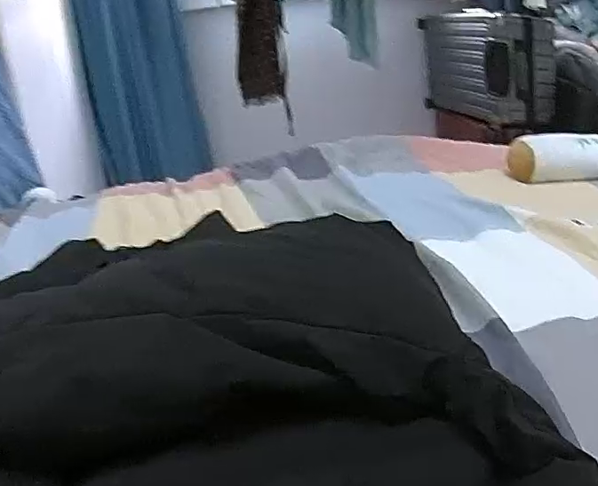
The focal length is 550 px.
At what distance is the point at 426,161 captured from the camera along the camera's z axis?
0.871 m

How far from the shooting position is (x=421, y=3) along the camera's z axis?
2.160 metres

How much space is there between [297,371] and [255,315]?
1.51 inches

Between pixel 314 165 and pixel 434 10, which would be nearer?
pixel 314 165

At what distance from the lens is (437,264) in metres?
0.511

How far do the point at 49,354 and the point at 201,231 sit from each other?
0.946ft

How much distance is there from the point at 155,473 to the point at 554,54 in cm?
196.4

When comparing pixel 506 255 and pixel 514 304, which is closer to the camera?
pixel 514 304

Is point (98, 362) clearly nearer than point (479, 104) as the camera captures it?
Yes

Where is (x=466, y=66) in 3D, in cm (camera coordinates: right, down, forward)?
(61.6, -68.7, 191.1)

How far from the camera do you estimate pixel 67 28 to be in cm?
178.5

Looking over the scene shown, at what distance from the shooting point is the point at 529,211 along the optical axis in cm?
62.3

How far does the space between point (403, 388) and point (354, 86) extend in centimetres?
216.4

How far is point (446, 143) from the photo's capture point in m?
0.977

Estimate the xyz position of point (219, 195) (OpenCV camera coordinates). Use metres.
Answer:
(-0.114, -0.070, 0.787)

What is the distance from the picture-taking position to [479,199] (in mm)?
676

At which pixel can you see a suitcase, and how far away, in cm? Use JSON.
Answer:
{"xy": [492, 59], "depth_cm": 173.1}

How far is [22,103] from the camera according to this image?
1.325 meters
